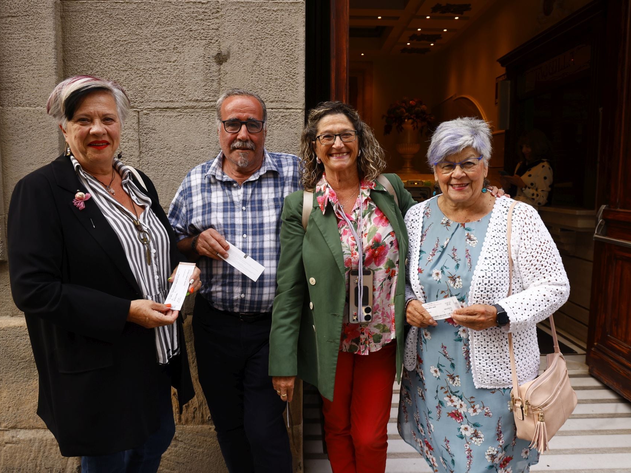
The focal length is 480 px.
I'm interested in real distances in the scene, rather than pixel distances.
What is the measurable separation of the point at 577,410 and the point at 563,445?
46 cm

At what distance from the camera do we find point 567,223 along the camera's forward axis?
485 cm

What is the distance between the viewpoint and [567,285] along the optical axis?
6.30 feet

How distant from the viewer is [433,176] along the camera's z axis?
7256mm

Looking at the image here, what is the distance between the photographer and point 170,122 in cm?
277

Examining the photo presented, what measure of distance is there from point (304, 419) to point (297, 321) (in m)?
1.76

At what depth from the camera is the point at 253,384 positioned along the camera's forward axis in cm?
229

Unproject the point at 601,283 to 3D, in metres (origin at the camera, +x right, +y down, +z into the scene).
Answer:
(2.34, 0.38, 3.90)

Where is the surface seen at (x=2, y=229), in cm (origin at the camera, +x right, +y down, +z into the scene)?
(-179, -4, 273)

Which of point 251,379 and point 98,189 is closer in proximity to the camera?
point 98,189

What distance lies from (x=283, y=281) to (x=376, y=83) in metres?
9.76

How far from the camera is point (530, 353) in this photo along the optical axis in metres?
2.02

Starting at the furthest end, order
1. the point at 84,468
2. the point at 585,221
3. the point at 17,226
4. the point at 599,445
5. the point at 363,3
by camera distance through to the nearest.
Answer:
the point at 363,3, the point at 585,221, the point at 599,445, the point at 84,468, the point at 17,226

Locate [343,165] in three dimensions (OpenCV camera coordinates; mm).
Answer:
(128, -320, 2149)

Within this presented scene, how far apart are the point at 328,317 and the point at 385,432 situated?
26.9 inches

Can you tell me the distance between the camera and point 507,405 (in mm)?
1972

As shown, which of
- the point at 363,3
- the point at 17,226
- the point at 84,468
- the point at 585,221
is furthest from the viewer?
the point at 363,3

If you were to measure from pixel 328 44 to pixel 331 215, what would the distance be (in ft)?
4.64

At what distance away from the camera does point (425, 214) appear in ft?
7.22

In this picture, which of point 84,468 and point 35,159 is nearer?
point 84,468

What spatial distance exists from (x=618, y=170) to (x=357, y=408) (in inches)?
112

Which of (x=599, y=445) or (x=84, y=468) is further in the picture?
(x=599, y=445)

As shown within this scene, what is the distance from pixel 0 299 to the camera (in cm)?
281
